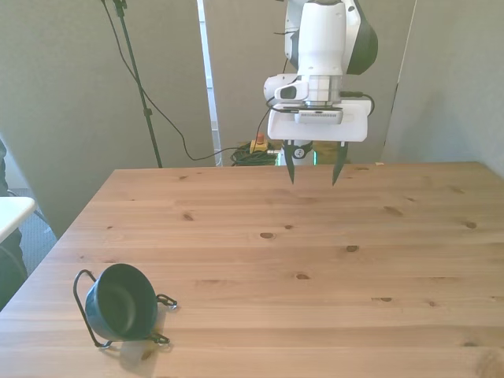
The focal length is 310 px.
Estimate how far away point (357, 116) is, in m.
0.600
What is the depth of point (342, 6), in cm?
54.2
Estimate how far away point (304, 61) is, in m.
0.575
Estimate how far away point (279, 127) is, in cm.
63.3
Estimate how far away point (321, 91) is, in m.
0.571
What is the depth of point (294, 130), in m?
0.630
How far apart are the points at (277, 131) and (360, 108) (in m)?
0.166
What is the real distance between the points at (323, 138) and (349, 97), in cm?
9.2
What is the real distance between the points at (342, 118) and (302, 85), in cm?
10.5
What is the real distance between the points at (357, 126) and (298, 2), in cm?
38.1
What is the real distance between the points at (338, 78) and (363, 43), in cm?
11.3
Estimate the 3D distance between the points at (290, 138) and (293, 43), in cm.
18.8
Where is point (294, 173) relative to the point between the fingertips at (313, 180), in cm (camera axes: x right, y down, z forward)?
-4.3, -1.5, -0.9
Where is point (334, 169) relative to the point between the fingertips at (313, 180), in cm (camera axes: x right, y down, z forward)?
4.0, -2.3, -2.8
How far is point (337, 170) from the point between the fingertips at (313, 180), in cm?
5.8
